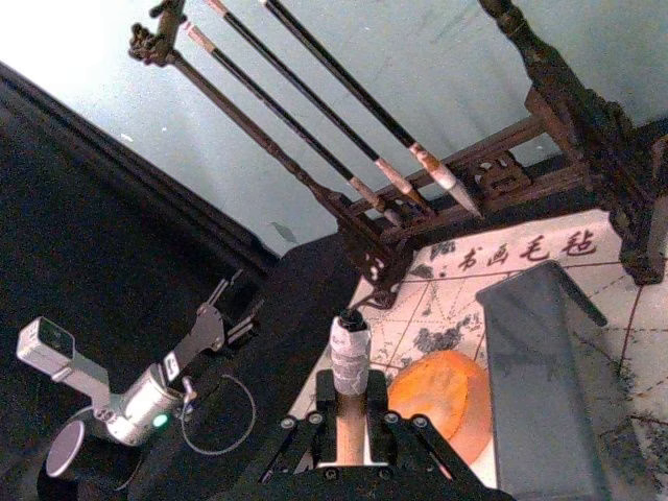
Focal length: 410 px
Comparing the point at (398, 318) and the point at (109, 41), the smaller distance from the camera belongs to the point at (398, 318).
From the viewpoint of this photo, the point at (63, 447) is 43.8 centimetres away.
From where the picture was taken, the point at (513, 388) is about 18.8 centimetres away.
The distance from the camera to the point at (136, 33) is 36.7 centimetres.
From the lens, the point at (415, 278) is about 44.7 centimetres away.
